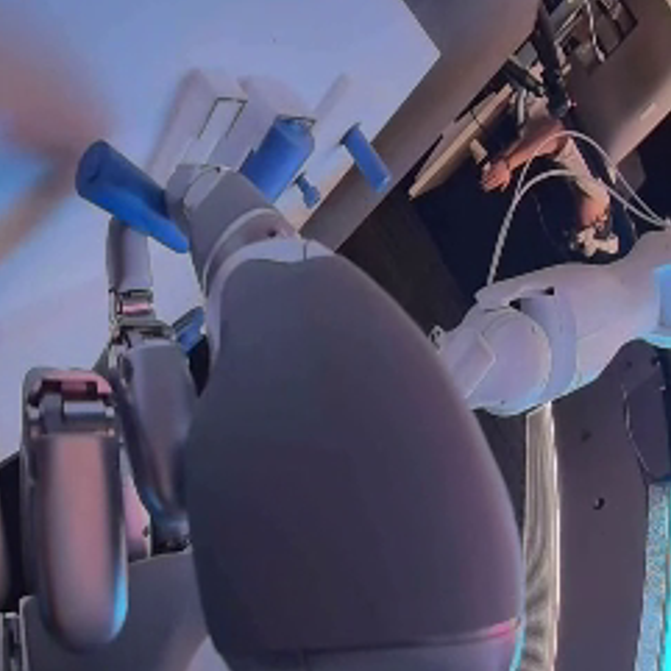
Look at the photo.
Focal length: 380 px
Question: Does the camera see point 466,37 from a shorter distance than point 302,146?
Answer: no

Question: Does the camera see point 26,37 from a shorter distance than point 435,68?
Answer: yes

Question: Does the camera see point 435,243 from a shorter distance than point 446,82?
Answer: no

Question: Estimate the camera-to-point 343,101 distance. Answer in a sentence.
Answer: Point 343,101 appears at a camera distance of 23.2cm.

